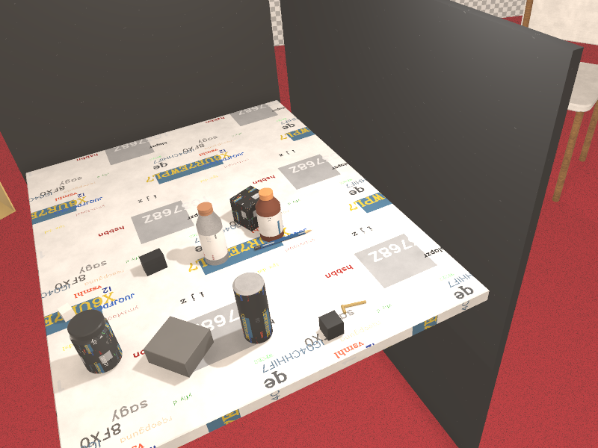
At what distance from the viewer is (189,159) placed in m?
1.450

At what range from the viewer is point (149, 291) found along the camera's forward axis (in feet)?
3.473

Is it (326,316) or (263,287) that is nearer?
(263,287)

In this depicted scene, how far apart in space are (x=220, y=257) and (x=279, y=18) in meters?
3.244

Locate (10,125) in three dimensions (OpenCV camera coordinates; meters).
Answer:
(-0.764, -0.260, 1.382)

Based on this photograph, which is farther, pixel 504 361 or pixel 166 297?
pixel 504 361

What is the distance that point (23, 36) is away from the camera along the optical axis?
128.4 cm

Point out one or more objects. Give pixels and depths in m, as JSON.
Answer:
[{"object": "pencil", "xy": [281, 240], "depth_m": 1.139}, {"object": "bottle", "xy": [211, 235], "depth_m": 1.052}]

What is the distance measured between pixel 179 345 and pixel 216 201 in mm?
467

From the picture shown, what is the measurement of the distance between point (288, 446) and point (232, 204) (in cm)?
77.6

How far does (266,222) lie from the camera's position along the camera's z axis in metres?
1.113

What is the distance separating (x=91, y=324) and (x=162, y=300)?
18.9cm

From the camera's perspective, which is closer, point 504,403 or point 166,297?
point 166,297

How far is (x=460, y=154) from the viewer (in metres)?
1.013

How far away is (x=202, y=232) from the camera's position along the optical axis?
3.438 ft

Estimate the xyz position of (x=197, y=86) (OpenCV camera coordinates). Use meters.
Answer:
(-0.301, -0.410, 1.551)

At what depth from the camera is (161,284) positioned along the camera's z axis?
1.072m

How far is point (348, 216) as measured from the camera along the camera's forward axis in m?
1.195
